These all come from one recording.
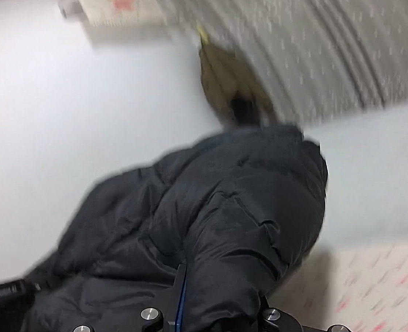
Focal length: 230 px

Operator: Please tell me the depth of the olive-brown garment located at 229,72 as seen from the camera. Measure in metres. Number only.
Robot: 1.88
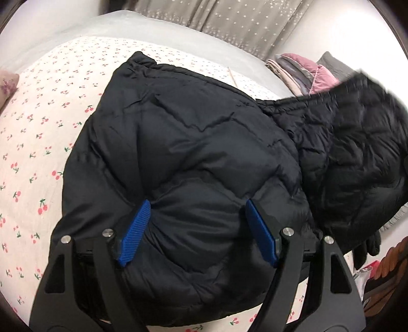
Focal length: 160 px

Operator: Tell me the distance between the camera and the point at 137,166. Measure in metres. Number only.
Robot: 0.12
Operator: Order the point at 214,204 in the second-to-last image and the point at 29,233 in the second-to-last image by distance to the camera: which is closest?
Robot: point at 214,204 in the second-to-last image
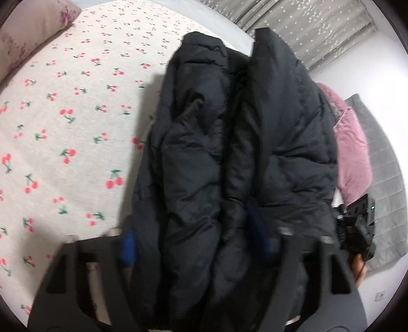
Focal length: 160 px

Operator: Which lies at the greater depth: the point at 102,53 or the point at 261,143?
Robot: point at 102,53
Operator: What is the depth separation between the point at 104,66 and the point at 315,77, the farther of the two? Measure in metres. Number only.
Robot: 1.74
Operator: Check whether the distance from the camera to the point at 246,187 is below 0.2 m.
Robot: Yes.
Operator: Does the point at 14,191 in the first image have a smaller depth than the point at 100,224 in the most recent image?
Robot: No.
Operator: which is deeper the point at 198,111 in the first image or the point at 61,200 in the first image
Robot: point at 198,111 in the first image
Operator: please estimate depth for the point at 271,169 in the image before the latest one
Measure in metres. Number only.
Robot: 0.13
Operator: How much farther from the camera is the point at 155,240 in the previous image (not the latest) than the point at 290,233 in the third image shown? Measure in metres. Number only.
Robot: 0.03
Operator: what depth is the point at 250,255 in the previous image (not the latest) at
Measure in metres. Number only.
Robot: 0.09
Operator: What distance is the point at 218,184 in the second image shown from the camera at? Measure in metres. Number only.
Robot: 0.12
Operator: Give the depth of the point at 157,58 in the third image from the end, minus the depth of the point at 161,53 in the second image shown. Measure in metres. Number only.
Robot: 1.38
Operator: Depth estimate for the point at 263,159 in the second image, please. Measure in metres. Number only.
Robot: 0.13
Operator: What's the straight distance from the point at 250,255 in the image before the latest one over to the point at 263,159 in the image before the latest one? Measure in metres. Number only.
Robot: 0.08
